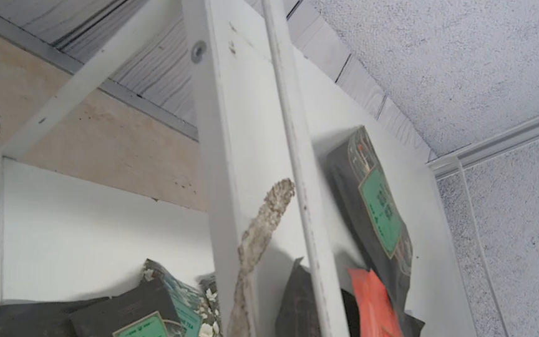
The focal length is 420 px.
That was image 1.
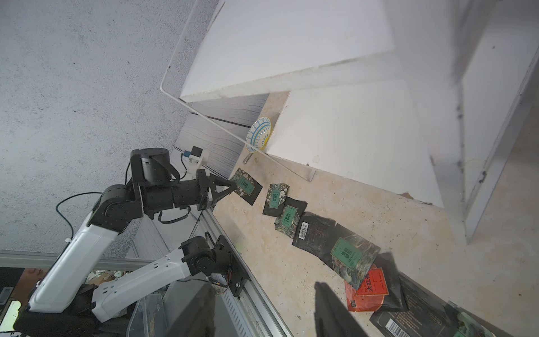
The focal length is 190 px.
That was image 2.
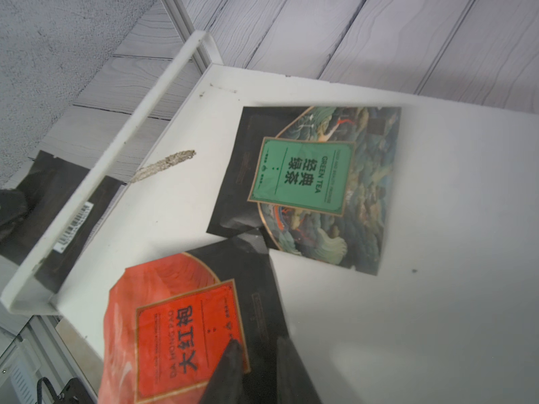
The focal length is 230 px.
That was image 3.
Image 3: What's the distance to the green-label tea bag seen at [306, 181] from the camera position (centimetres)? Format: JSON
{"value_cm": 12}
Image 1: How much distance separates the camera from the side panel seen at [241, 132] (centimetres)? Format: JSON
{"value_cm": 15}
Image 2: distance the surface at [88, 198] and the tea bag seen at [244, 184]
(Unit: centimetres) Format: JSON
{"value_cm": 51}
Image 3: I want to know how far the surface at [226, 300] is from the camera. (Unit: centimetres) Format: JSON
{"value_cm": 10}
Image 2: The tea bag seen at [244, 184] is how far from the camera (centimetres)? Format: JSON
{"value_cm": 51}
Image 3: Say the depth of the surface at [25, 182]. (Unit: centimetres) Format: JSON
{"value_cm": 16}
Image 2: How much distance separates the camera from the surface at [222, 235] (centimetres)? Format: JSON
{"value_cm": 64}
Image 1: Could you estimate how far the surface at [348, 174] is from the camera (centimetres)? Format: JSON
{"value_cm": 19}
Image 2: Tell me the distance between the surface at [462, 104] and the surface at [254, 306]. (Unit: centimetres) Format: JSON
{"value_cm": 54}
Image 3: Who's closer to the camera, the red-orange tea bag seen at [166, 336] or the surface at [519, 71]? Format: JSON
{"value": "red-orange tea bag seen at [166, 336]"}
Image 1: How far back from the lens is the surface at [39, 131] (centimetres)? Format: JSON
{"value_cm": 24}
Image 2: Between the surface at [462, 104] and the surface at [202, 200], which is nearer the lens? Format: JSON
{"value": "surface at [462, 104]"}
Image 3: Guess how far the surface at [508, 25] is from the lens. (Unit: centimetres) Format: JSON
{"value_cm": 28}
